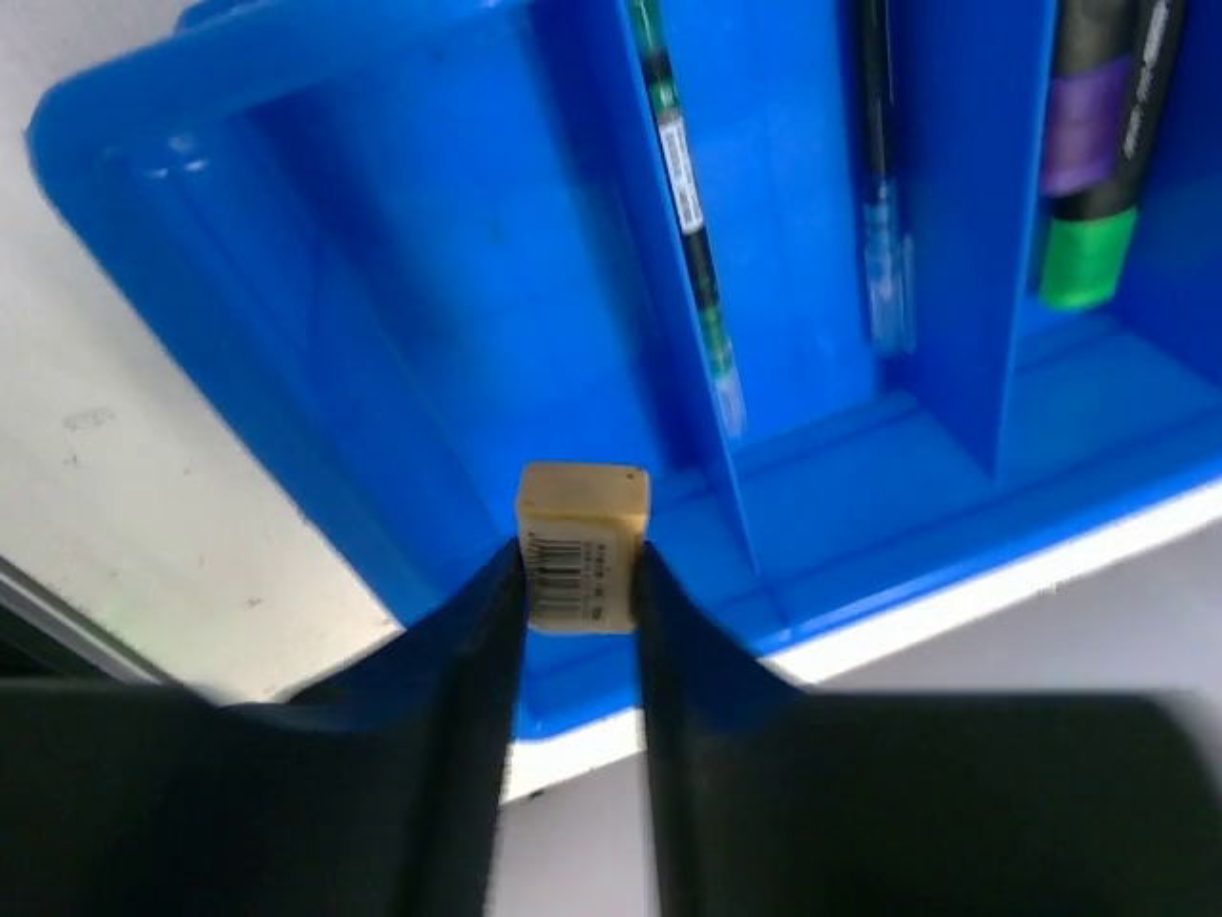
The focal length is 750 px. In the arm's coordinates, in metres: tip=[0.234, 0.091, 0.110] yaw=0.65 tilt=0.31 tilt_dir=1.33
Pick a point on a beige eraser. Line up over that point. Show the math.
Beige eraser: at (583, 501)
Going straight down, the gripper lands at: (579, 552)
Gap right in the image ≈ 0.000 m
Gap up in the image ≈ 0.019 m
Image right, in the arm's axes = (cos(yaw), sin(yaw)) = (cos(0.65), sin(0.65)) = (0.796, 0.605)
Image up, in the arm's axes = (-sin(yaw), cos(yaw)) = (-0.605, 0.796)
Move = gap right × image right + gap up × image up = 0.000 × (0.796, 0.605) + 0.019 × (-0.605, 0.796) = (-0.011, 0.015) m
New position = tip + move = (0.234, 0.091) + (-0.011, 0.015) = (0.223, 0.106) m
Distance to move = √((-0.011)² + 0.015²) = 0.019 m
Lined up before moving (within 0.02 m)? 0.019 < 0.02, so yes
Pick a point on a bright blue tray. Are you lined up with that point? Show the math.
Bright blue tray: at (287, 249)
Going straight down, the gripper lands at: (579, 552)
Gap right in the image ≈ -0.053 m
Gap up in the image ≈ 0.038 m
Image right, in the arm's axes = (cos(yaw), sin(yaw)) = (cos(0.65), sin(0.65)) = (0.796, 0.605)
Image up, in the arm's axes = (-sin(yaw), cos(yaw)) = (-0.605, 0.796)
Move = gap right × image right + gap up × image up = -0.053 × (0.796, 0.605) + 0.038 × (-0.605, 0.796) = (-0.065, -0.002) m
New position = tip + move = (0.234, 0.091) + (-0.065, -0.002) = (0.169, 0.089) m
Distance to move = √((-0.065)² + (-0.002)²) = 0.065 m
Lined up (within 0.02 m)? 0.065 ≥ 0.02, so no
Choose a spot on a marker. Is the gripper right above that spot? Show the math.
Marker: at (1093, 172)
Going straight down, the gripper lands at: (579, 552)
Gap right in the image ≈ 0.167 m
Gap up in the image ≈ 0.039 m
Image right, in the arm's axes = (cos(yaw), sin(yaw)) = (cos(0.65), sin(0.65)) = (0.796, 0.605)
Image up, in the arm's axes = (-sin(yaw), cos(yaw)) = (-0.605, 0.796)
Move = gap right × image right + gap up × image up = 0.167 × (0.796, 0.605) + 0.039 × (-0.605, 0.796) = (0.109, 0.132) m
New position = tip + move = (0.234, 0.091) + (0.109, 0.132) = (0.343, 0.223) m
Distance to move = √(0.109² + 0.132²) = 0.171 m
Lined up (within 0.02 m)? 0.171 ≥ 0.02, so no
